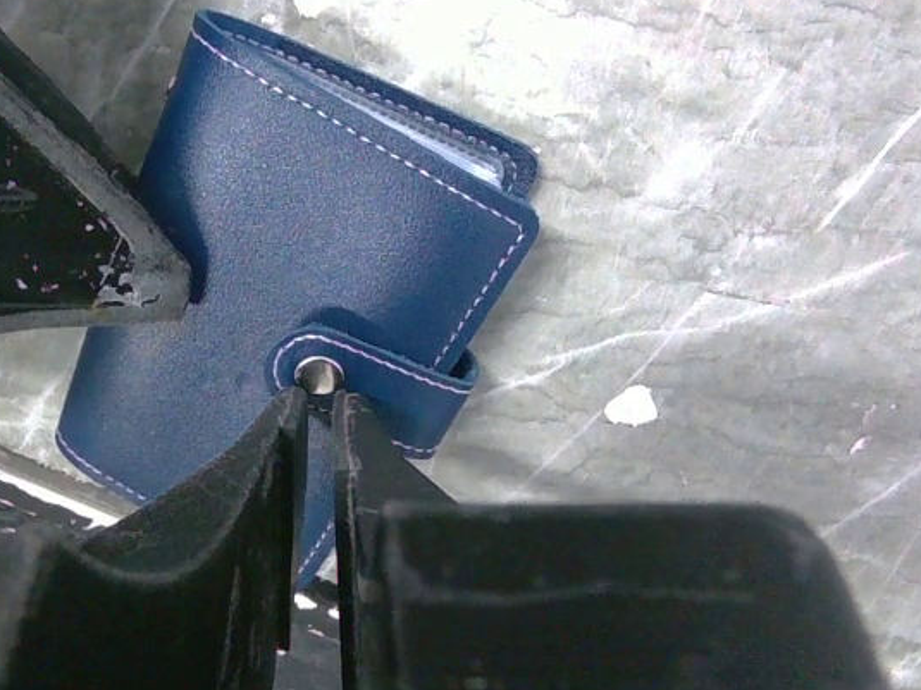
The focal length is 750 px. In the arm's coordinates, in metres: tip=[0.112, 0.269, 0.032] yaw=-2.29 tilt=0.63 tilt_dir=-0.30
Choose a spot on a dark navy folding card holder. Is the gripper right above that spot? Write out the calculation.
Dark navy folding card holder: at (333, 197)
Spot straight below the gripper: (355, 368)
Gap right in the image: about 0.001 m
Gap up in the image: about 0.042 m
Image right, in the arm's axes = (cos(yaw), sin(yaw)) = (cos(-2.29), sin(-2.29)) = (-0.659, -0.752)
Image up, in the arm's axes = (-sin(yaw), cos(yaw)) = (0.752, -0.659)
Move = gap right * image right + gap up * image up = 0.001 * (-0.659, -0.752) + 0.042 * (0.752, -0.659) = (0.031, -0.028) m
Target = tip + move = (0.112, 0.269) + (0.031, -0.028) = (0.143, 0.241) m
Length of the move = sqrt(0.031^2 + (-0.028)^2) = 0.042 m
Lined up (within 0.02 m)? 0.042 >= 0.02, so no
